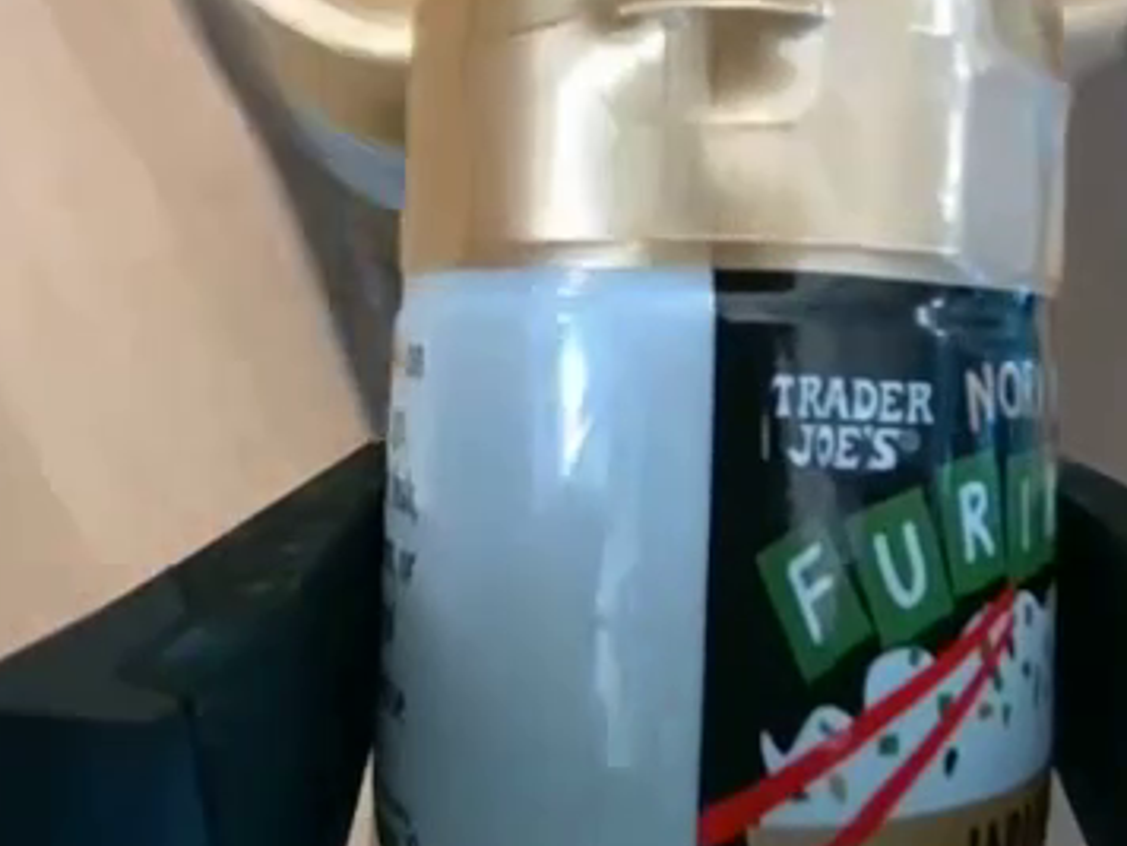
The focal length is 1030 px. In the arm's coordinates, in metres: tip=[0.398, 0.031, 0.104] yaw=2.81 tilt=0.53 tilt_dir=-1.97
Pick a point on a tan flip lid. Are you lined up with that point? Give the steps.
Tan flip lid: pixel (742, 150)
Where the gripper would land: (703, 489)
Gap right in the picture ≈ -0.002 m
Gap up in the picture ≈ 0.022 m
Picture right, in the arm's axes = (cos(yaw), sin(yaw)) = (cos(2.81), sin(2.81)) = (-0.946, 0.326)
Picture up, in the arm's axes = (-sin(yaw), cos(yaw)) = (-0.326, -0.946)
Move = gap right * picture right + gap up * picture up = -0.002 * (-0.946, 0.326) + 0.022 * (-0.326, -0.946) = (-0.005, -0.021) m
New position = tip + move = (0.398, 0.031) + (-0.005, -0.021) = (0.393, 0.010) m
Distance to move = sqrt((-0.005)^2 + (-0.021)^2) = 0.022 m
Lined up (within 0.02 m)? 0.022 >= 0.02, so no
